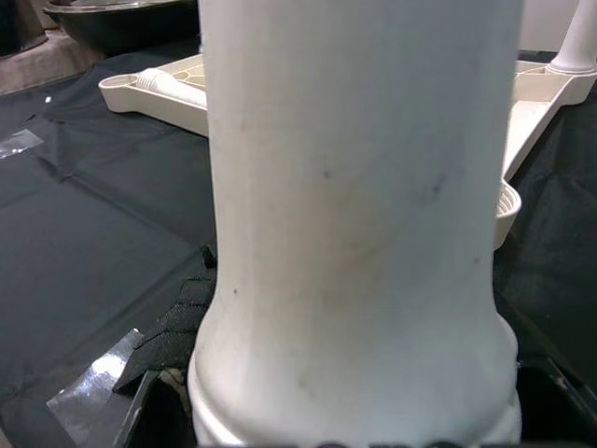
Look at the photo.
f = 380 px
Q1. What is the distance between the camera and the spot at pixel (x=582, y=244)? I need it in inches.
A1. Roughly 10.4 inches.

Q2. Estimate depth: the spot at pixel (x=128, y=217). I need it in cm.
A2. Roughly 31.6 centimetres.

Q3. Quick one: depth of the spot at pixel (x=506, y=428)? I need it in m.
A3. Roughly 0.061 metres.

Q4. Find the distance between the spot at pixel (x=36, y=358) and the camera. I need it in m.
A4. Roughly 0.215 metres.

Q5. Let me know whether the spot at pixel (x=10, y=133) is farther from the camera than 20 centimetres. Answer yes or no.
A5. Yes.

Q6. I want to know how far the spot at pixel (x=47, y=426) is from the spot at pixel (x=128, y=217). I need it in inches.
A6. Roughly 6.6 inches.

